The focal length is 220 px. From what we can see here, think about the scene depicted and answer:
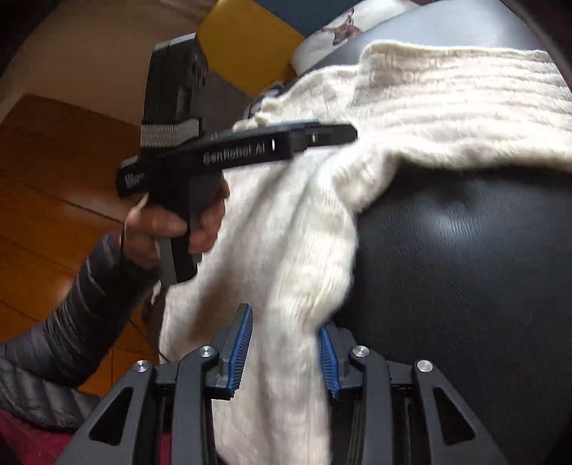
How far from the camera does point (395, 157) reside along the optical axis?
0.11m

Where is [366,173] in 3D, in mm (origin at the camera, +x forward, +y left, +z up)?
(123, -53, 46)

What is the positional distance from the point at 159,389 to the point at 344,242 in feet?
0.37

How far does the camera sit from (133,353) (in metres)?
1.01

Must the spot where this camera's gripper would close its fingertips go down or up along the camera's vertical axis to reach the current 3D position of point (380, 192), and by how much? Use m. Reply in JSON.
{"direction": "up", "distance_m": 0.072}

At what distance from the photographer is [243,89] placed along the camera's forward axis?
0.79m

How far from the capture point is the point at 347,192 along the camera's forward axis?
0.13 m

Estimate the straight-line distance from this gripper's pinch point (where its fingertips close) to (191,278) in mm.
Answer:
105

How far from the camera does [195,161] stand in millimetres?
114

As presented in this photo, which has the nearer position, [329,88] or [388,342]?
[388,342]

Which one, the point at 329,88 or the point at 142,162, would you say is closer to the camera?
the point at 142,162

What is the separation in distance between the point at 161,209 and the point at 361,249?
0.15 metres

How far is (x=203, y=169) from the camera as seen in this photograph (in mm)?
118

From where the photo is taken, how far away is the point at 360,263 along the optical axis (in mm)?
124

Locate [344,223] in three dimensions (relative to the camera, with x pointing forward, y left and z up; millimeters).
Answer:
(118, -35, 13)

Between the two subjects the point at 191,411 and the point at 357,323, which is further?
the point at 357,323

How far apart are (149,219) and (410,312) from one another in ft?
0.62

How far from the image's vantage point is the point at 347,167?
126 millimetres

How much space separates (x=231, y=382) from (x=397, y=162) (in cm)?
14.6

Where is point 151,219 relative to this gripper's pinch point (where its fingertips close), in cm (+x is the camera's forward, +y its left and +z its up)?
(2.1, 10.5, 5.9)

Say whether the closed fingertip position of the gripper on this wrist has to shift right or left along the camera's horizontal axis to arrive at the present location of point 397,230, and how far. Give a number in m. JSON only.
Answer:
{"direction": "right", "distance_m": 0.065}

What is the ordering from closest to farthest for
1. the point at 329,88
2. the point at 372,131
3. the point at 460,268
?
the point at 460,268 < the point at 372,131 < the point at 329,88

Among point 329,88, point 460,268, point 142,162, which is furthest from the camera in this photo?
point 329,88

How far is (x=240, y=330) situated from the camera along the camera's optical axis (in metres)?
0.10

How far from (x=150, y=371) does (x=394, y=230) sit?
13.9 cm

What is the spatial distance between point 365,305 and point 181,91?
0.16 m

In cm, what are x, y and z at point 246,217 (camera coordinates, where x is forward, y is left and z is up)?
(23.9, 4.0, 3.4)
